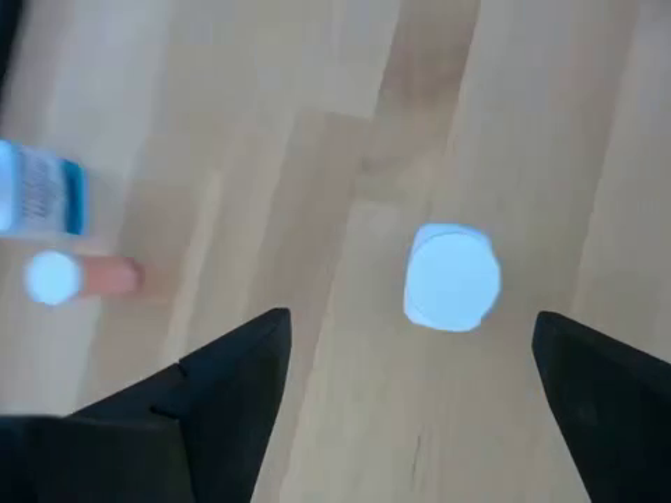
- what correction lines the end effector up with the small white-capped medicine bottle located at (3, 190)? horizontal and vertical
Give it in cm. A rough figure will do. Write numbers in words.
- twenty centimetres to the left, one centimetre up
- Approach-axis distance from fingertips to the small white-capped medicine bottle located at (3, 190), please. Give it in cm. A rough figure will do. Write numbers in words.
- twelve centimetres
